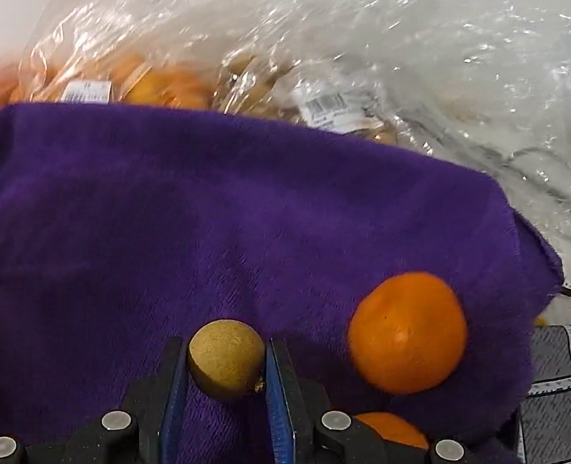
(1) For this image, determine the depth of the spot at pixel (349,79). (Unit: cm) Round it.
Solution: ~21 centimeters.
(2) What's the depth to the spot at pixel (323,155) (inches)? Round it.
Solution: ~7 inches.
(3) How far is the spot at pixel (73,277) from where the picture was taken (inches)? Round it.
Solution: ~6 inches.
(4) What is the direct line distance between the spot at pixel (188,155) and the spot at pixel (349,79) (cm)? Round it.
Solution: ~11 centimeters.
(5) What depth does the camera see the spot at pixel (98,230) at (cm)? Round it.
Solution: ~18 centimeters.
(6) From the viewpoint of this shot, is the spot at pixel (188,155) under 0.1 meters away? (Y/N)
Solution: N.
